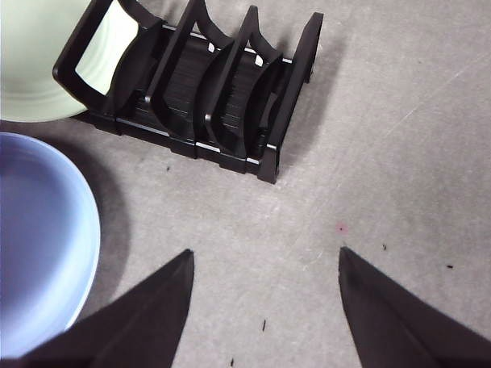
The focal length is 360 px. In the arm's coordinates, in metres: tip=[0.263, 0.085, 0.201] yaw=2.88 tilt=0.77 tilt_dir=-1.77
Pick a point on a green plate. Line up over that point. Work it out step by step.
Green plate: at (40, 53)
Where the gripper would land: (277, 297)
Gap right in the image ≈ -0.208 m
Gap up in the image ≈ 0.202 m
Image right, in the arm's axes = (cos(yaw), sin(yaw)) = (cos(2.88), sin(2.88)) = (-0.966, 0.259)
Image up, in the arm's axes = (-sin(yaw), cos(yaw)) = (-0.259, -0.966)
Move = gap right · image right + gap up · image up = -0.208 · (-0.966, 0.259) + 0.202 · (-0.259, -0.966) = (0.149, -0.249) m
Target = tip + move = (0.263, 0.085) + (0.149, -0.249) = (0.412, -0.164) m
Length of the move = √(0.149² + (-0.249)²) = 0.290 m
Lined up already (within 0.02 m)? 0.290 ≥ 0.02, so no
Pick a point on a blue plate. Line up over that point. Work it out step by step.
Blue plate: at (36, 239)
Where the gripper would land: (277, 297)
Gap right in the image ≈ -0.195 m
Gap up in the image ≈ 0.044 m
Image right, in the arm's axes = (cos(yaw), sin(yaw)) = (cos(2.88), sin(2.88)) = (-0.966, 0.259)
Image up, in the arm's axes = (-sin(yaw), cos(yaw)) = (-0.259, -0.966)
Move = gap right · image right + gap up · image up = -0.195 · (-0.966, 0.259) + 0.044 · (-0.259, -0.966) = (0.177, -0.093) m
Target = tip + move = (0.263, 0.085) + (0.177, -0.093) = (0.440, -0.008) m
Length of the move = √(0.177² + (-0.093)²) = 0.200 m
Lined up already (within 0.02 m)? 0.200 ≥ 0.02, so no
